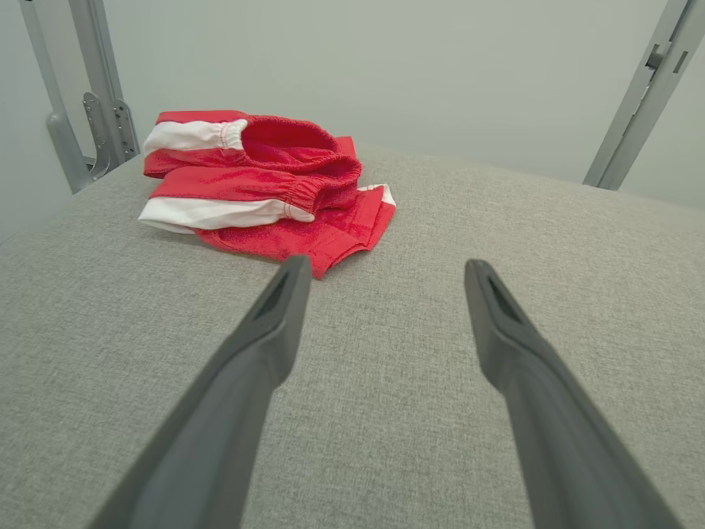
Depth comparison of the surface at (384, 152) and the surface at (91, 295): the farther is the surface at (384, 152).
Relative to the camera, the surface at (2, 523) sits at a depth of 15.2 centimeters.
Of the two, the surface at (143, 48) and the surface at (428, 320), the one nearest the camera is the surface at (428, 320).
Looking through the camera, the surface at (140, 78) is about 75.3 centimeters away.
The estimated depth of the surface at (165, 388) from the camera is 19.7 centimeters.
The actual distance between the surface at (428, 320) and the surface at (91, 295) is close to 20.3 centimeters.
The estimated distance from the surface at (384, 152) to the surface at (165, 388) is 32.1 centimeters.
